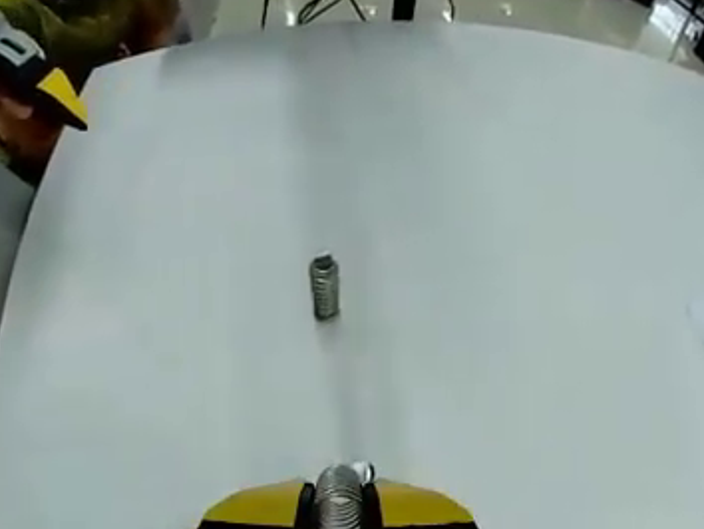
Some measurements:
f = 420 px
### how much further back is the spot at pixel x=287, y=66 compared to the spot at pixel x=601, y=438
Round it.
20 cm.

### Is the spot at pixel x=543, y=78 in excess of 18 cm from the lens?
Yes.

### Which is further off, the held spring @ x=339, y=504 or the spot at pixel x=90, y=418?
The spot at pixel x=90, y=418.

### depth from camera for the spot at pixel x=166, y=247
Round it.
29 cm.

### How far back from the lens is the spot at pixel x=416, y=205? Round it.
32 cm.

